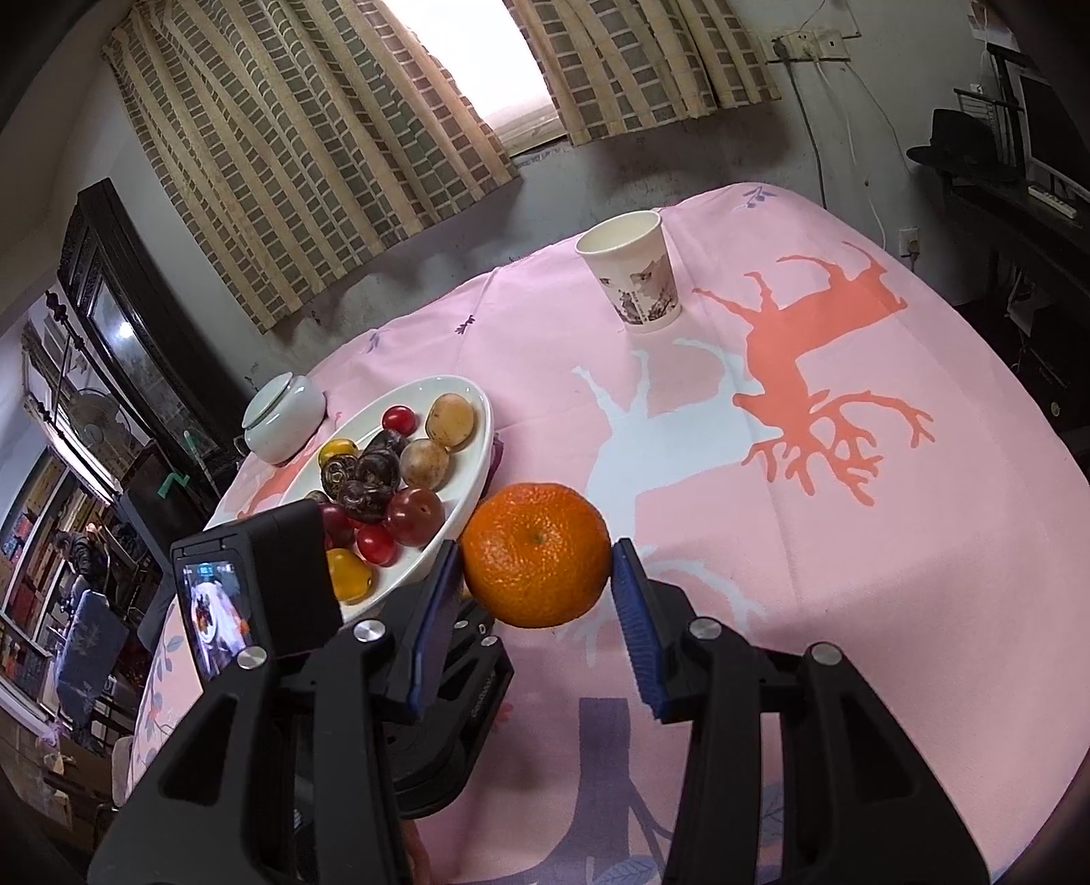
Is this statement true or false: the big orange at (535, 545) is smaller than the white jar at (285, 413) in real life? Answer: true
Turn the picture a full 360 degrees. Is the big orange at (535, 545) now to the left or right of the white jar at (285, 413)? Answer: right
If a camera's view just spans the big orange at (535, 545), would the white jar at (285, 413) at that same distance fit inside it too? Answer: no
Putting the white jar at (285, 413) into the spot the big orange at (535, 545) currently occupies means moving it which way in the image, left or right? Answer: right
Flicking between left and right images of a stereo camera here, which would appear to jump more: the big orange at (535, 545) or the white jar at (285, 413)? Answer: the big orange
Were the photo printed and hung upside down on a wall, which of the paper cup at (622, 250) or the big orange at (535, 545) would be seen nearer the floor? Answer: the paper cup
